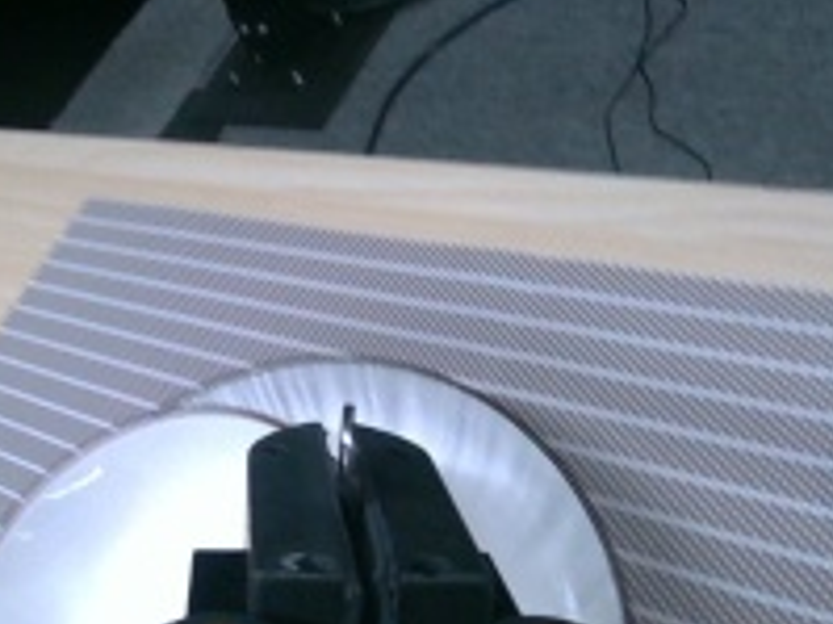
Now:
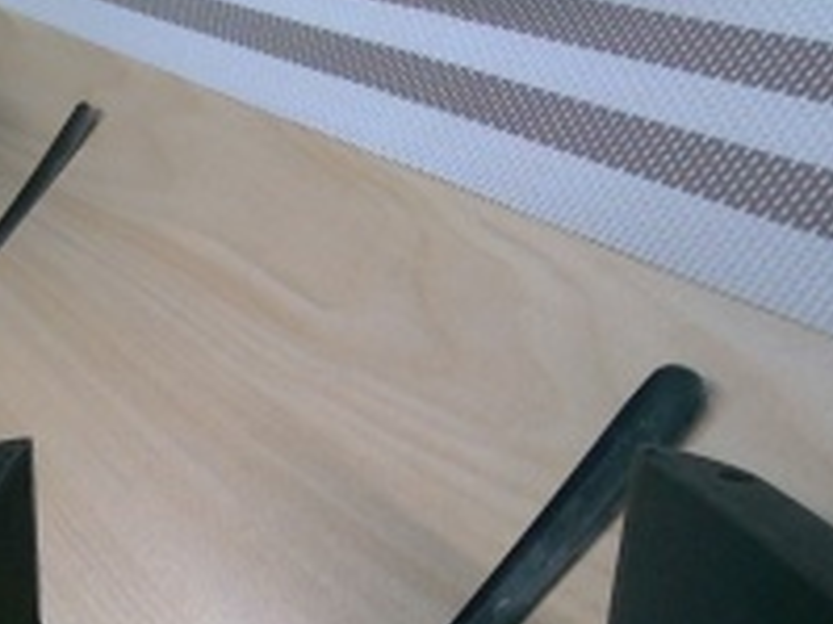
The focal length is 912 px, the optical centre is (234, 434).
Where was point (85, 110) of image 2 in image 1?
out of view
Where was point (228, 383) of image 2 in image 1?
out of view
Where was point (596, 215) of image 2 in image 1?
out of view
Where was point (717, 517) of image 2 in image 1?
on the gripper
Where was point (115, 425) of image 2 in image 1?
out of view
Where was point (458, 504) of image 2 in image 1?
out of view
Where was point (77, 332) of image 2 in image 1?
out of view
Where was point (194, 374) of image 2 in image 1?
out of view
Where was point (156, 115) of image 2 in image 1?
out of view
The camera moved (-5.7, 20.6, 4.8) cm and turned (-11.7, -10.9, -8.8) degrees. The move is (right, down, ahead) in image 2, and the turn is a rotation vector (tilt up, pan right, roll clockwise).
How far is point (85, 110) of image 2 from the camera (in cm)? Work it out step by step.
Match in image 1: out of view, so can't triangulate
Estimated depth ≈ 26.6 cm
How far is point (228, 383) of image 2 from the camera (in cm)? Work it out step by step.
Match in image 1: out of view, so can't triangulate
Estimated depth ≈ 19.5 cm
